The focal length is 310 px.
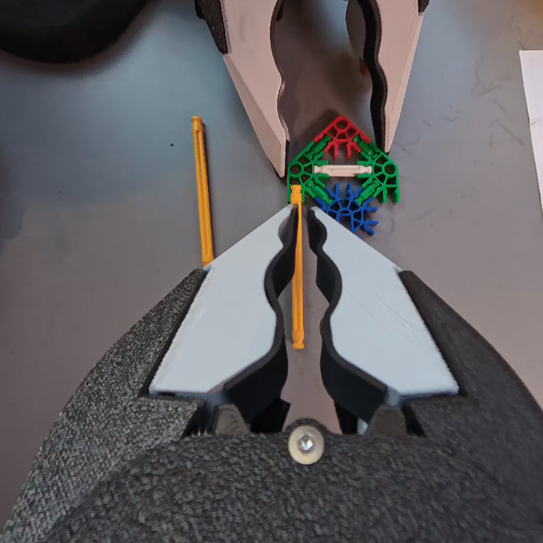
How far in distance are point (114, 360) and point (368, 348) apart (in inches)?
2.25

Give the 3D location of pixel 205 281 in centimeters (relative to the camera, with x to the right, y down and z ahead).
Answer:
(-1.8, 0.2, 9.6)

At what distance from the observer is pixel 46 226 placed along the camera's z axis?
181 mm

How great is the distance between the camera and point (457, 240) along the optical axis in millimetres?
168

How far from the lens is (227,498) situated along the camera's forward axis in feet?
0.164

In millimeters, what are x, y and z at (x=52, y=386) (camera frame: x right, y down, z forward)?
(-107, 56, 178)

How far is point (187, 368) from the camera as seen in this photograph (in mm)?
73

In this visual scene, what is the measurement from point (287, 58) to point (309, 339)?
0.165 m

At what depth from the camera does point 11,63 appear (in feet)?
0.608

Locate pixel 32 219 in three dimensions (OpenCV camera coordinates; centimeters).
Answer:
(-12.5, -3.0, 18.2)

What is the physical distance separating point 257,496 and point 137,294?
0.479 feet

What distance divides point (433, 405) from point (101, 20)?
9.13 inches

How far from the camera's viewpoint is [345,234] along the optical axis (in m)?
0.112

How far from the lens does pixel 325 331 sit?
7.8 cm

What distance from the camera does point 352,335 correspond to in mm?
76

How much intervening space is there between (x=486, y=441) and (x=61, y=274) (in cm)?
19.5

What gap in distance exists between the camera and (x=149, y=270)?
0.177m
